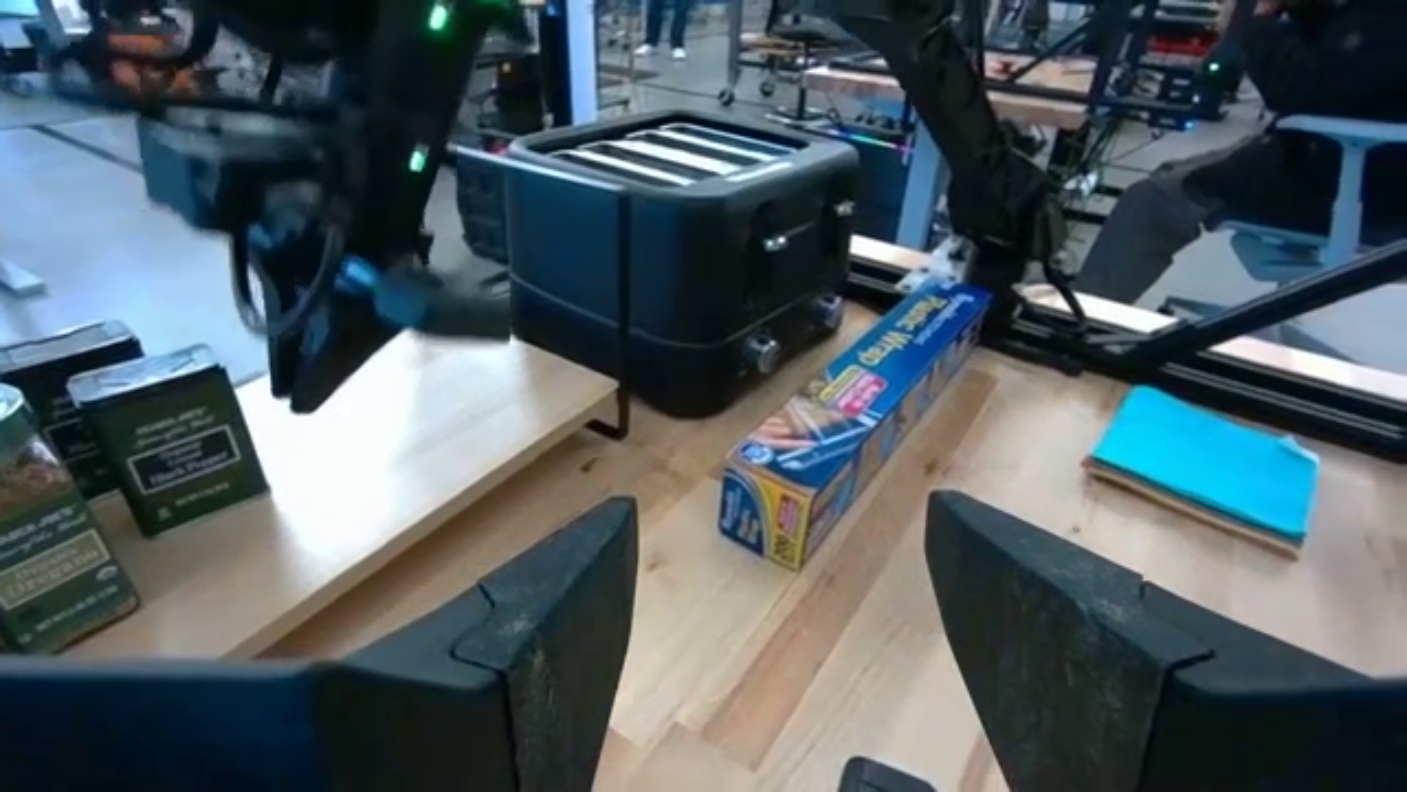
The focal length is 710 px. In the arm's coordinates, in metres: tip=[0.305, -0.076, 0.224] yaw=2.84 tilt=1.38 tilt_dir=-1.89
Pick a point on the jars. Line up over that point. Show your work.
Jars: at (45, 548)
Spot straight below the gripper: below the image
Offset right in the image ~ -0.259 m
Offset up in the image ~ 0.121 m
Image right, in the arm's axes = (cos(yaw), sin(yaw)) = (cos(2.84), sin(2.84)) = (-0.955, 0.297)
Image up, in the arm's axes = (-sin(yaw), cos(yaw)) = (-0.297, -0.955)
Move = offset right * image right + offset up * image up = -0.259 * (-0.955, 0.297) + 0.121 * (-0.297, -0.955) = (0.211, -0.192) m
Goal = tip + move = (0.305, -0.076) + (0.211, -0.192) = (0.516, -0.268) m
Length of the move = sqrt(0.211**2 + (-0.192)**2) = 0.285 m
Already lined up (within 0.02 m)? 0.285 >= 0.02, so no
